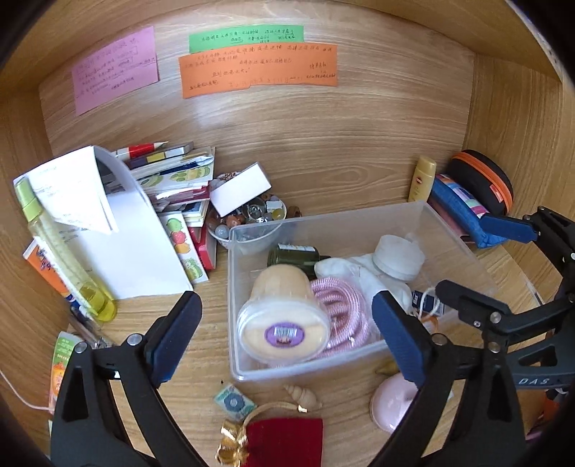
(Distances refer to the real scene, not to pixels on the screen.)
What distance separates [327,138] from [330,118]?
3.1 cm

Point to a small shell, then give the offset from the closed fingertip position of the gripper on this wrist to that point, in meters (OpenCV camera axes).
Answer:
(300, 395), offset (0.012, 0.108, 0.024)

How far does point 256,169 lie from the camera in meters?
0.245

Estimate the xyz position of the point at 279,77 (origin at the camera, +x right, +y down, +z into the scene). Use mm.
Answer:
(-11, -202, 236)

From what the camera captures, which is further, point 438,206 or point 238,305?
point 438,206

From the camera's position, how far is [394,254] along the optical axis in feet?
0.784

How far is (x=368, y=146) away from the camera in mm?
326

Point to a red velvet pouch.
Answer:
(288, 442)

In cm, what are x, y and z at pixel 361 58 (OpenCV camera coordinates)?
(10.6, -24.8, 23.0)

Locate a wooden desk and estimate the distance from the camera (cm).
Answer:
(201,363), 18.9 cm

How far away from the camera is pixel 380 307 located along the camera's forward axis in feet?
0.330

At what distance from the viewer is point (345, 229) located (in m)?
0.264

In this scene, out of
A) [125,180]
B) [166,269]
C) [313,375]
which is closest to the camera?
[125,180]

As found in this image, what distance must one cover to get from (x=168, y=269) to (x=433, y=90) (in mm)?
501

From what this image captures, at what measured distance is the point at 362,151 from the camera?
0.329 meters

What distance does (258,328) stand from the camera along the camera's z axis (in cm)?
14.3

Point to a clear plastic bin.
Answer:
[323,225]

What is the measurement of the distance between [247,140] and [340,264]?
206mm

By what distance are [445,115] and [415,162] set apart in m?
0.122

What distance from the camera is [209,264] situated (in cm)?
26.3

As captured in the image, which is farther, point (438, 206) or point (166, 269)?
point (438, 206)
